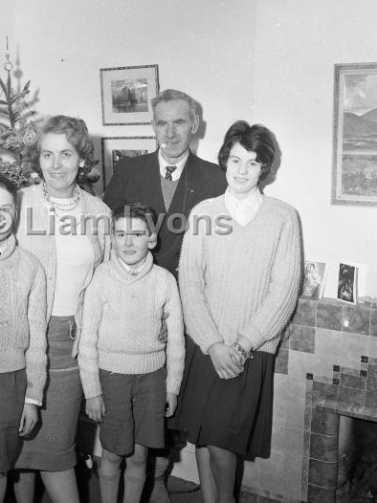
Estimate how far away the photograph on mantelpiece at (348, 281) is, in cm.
270.9
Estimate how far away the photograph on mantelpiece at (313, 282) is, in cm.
278.5
